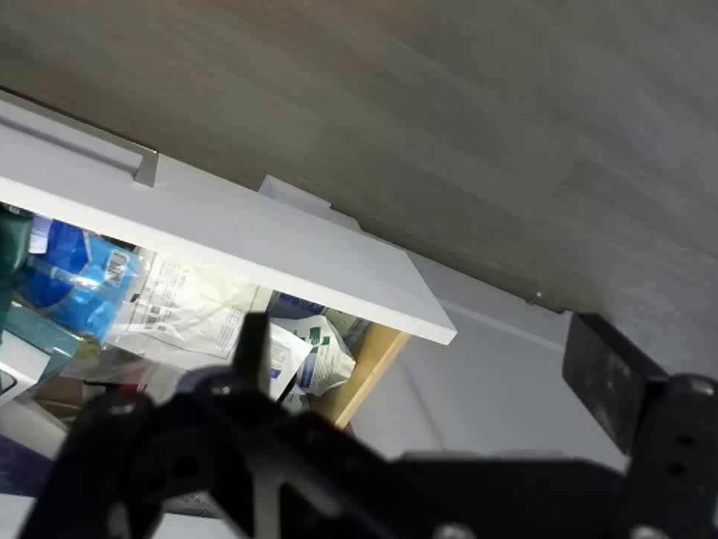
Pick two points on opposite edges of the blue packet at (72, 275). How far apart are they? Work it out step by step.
Real span ~ 8.9 cm
Edge pixels: (32, 255), (122, 302)
Span in pixels = sqrt((122 - 32)**2 + (302 - 255)**2) = 102 px
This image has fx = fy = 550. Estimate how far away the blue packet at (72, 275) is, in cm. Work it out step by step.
Distance from the camera = focal length * real span / span in pixels = 550 * 8.9 / 102 = 48.0 cm
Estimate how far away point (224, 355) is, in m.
0.578
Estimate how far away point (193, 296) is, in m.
0.541
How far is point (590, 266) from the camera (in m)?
1.454
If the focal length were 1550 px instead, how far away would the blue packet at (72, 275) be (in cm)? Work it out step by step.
Distance from the camera = focal length * real span / span in pixels = 1550 * 8.9 / 102 = 135.2 cm
